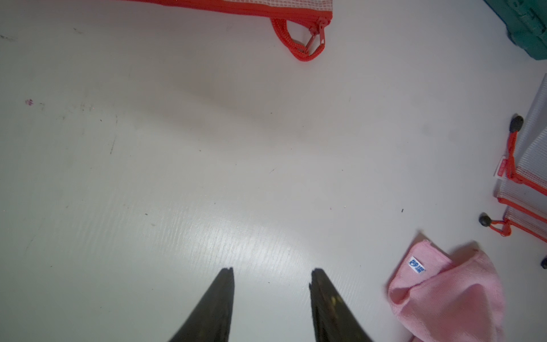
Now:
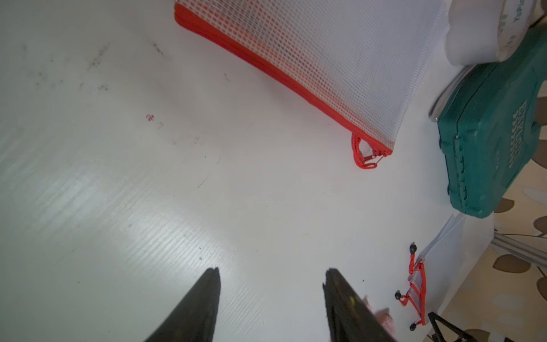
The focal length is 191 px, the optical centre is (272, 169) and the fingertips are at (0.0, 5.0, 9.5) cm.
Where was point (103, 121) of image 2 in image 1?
out of view
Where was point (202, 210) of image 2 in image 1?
[128, 175]
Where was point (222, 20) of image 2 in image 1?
out of view
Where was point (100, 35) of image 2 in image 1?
out of view
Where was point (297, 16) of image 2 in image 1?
out of view
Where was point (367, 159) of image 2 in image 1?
[309, 46]
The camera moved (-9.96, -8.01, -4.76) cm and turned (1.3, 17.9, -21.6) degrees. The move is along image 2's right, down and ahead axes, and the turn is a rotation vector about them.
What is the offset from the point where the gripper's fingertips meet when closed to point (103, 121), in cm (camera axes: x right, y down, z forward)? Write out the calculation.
Same point in image 1: out of view, so can't triangulate
Estimated depth ≈ 12.1 cm
Right of the camera ≈ -10.8 cm
Down from the camera ≈ -2.9 cm
From the fingertips = (right, down, depth) - fingertips = (-10.8, -2.9, 12.1) - (0.0, 5.0, 9.5) = (-10.8, -7.9, 2.6) cm
Between the fingers? no
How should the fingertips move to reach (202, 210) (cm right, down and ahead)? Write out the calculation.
Same point in image 1: (128, 175)
Lens distortion: small
Without the rotation = (128, 175) rotated by (-1.3, -17.9, 21.6) degrees = (14, 95)
Shift in x = 14 - 202 = -188 px
Pixels from centre = 14 - 272 = -258 px
Depth = (focal length * move right - pixels from centre * move ahead) / shift = (191 * (-9.96) - (-258) * (-4.76)) / (-188) = (-1902.36 - 1228.08) / (-188) = -3130.44 / (-188) = 16.7 cm
Right of the camera ≈ -6.1 cm
Down from the camera ≈ 3.3 cm
From the fingertips = (right, down, depth) - fingertips = (-6.1, 3.3, 16.7) - (0.0, 5.0, 9.5) = (-6.1, -1.7, 7.2) cm
Between the fingers? no
